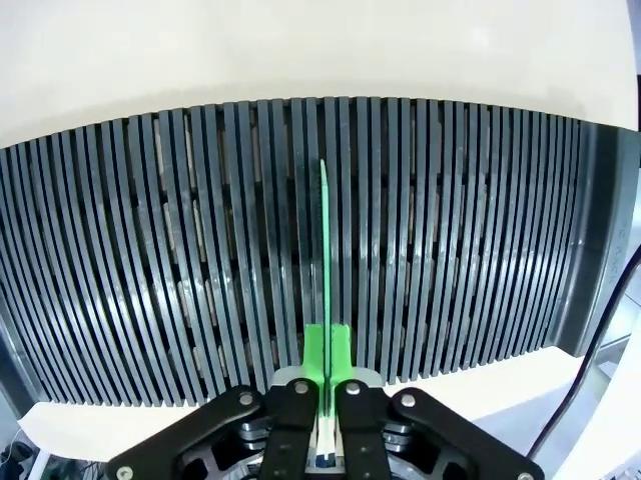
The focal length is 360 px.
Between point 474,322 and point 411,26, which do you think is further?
point 474,322

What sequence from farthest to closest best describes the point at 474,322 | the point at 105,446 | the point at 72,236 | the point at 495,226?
1. the point at 105,446
2. the point at 474,322
3. the point at 495,226
4. the point at 72,236

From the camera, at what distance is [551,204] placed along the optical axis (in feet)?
0.66

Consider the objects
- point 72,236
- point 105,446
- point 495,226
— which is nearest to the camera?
point 72,236

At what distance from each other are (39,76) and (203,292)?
0.17m

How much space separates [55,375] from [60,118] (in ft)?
0.56

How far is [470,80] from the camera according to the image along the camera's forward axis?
0.613ft

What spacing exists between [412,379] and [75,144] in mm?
251

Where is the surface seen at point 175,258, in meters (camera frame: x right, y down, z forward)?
(-0.077, 0.004, 0.181)

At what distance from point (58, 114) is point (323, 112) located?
0.501ft

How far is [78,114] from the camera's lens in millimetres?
160

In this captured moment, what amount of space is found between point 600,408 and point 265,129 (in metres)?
0.56

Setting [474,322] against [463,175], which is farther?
[474,322]

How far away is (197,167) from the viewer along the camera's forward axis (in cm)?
16.3

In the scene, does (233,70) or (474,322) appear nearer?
(233,70)

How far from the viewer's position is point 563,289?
22.5 cm

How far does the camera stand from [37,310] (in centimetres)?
17.1

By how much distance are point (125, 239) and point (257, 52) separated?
0.12m

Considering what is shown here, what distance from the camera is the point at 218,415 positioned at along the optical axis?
9.0 cm

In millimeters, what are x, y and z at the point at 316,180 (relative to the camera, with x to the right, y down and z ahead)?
(-1, -34, 173)

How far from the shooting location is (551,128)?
181 millimetres

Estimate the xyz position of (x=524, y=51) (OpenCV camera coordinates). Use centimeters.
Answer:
(13.5, -13.1, 18.3)

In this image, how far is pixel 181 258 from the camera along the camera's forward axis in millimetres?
176
